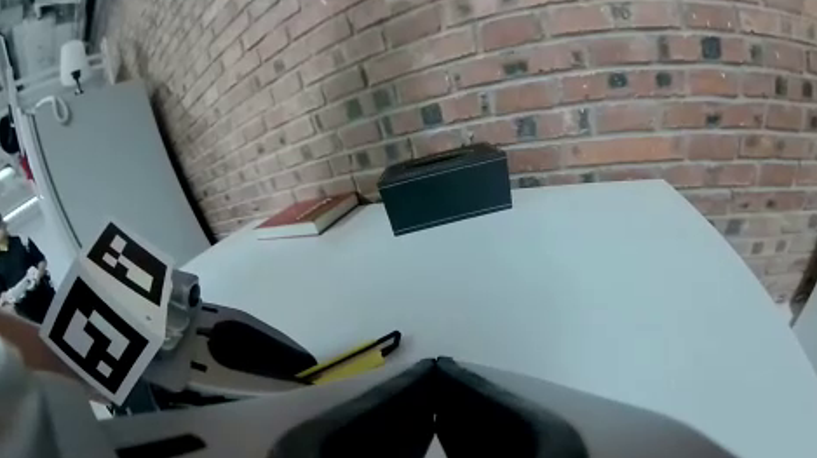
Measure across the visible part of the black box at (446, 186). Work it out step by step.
True size ≈ 19.6 cm
Edges: (383, 202), (507, 172)
Size in pixels = √((507 - 383)² + (202 - 172)²) = 128 px
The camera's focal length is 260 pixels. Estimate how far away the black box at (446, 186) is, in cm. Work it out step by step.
Depth = focal length × true size / size in pixels = 260 × 19.6 / 128 = 39.8 cm
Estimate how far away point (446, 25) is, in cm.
40.3
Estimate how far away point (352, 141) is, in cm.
57.8
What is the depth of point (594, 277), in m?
0.237
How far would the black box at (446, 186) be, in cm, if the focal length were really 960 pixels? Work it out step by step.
Depth = focal length × true size / size in pixels = 960 × 19.6 / 128 = 147.0 cm
